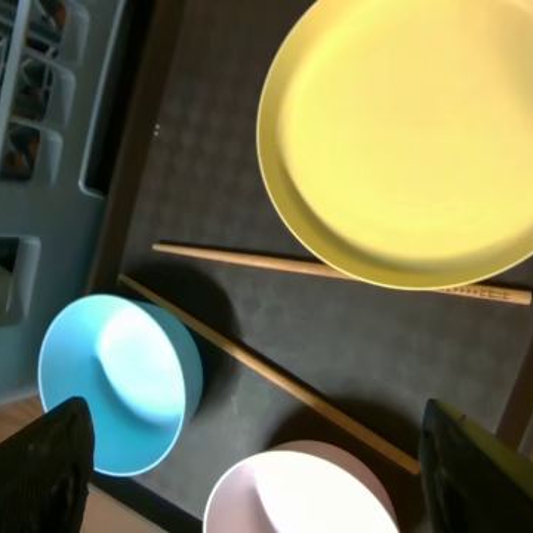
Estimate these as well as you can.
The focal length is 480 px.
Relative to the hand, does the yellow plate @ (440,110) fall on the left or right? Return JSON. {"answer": "right"}
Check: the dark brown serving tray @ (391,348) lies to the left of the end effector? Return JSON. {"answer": false}
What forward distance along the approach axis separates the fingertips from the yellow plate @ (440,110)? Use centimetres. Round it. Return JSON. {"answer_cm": 21}
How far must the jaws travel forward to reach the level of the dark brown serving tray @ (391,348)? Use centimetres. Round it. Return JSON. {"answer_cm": 17}
